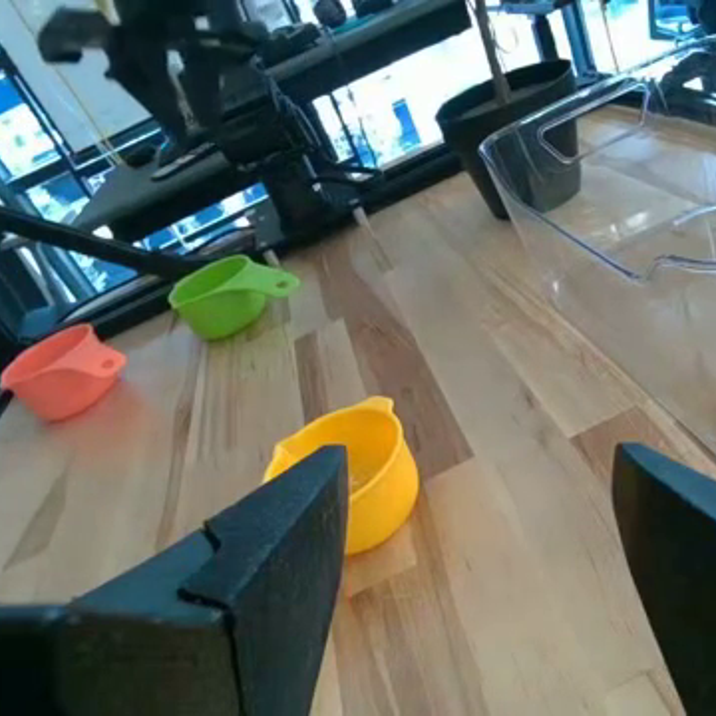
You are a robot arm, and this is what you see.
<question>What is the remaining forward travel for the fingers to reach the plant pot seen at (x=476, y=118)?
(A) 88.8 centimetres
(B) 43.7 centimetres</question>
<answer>B</answer>
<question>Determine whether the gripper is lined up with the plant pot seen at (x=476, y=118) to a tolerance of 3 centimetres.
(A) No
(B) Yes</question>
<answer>A</answer>
